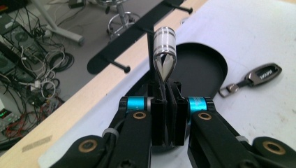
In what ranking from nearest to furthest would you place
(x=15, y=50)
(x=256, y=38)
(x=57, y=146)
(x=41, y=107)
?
1. (x=57, y=146)
2. (x=256, y=38)
3. (x=41, y=107)
4. (x=15, y=50)

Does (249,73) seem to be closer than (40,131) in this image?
Yes

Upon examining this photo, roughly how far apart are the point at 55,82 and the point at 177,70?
3.921ft

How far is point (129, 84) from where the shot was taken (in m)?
0.386

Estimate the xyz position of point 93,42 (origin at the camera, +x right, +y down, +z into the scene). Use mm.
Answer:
(-521, -393, 1452)

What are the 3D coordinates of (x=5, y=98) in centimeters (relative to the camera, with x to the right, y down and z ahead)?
(-103.9, 10.4, 110.0)

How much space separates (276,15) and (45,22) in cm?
204.3

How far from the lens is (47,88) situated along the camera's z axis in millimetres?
1206

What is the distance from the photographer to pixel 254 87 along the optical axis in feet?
1.121

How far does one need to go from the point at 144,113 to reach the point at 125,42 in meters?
0.150

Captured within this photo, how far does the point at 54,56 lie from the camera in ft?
4.564

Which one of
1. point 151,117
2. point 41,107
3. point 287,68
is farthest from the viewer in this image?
point 41,107

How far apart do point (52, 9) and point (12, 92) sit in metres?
1.225

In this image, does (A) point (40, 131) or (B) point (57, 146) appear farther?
(A) point (40, 131)

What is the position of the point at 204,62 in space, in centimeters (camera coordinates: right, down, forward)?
(14.6, -5.6, 39.4)

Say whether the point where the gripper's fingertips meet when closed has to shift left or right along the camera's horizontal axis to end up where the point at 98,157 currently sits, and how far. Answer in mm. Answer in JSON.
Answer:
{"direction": "left", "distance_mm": 26}

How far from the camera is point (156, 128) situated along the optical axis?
8.2 cm

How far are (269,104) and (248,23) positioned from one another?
269mm

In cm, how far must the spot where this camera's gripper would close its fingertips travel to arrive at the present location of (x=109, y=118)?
25.8

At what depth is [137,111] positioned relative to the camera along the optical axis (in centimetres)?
7.5

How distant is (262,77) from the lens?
13.12 inches

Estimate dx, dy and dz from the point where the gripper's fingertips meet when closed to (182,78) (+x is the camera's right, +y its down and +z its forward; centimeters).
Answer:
(7.3, -2.1, 26.0)

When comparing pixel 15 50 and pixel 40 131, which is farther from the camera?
pixel 15 50

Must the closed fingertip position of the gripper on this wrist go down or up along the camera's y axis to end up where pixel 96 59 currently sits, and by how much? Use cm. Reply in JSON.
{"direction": "up", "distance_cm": 3.7}

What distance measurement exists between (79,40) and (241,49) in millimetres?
1373

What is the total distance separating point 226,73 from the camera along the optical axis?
1.137 feet

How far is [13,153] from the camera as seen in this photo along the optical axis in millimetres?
344
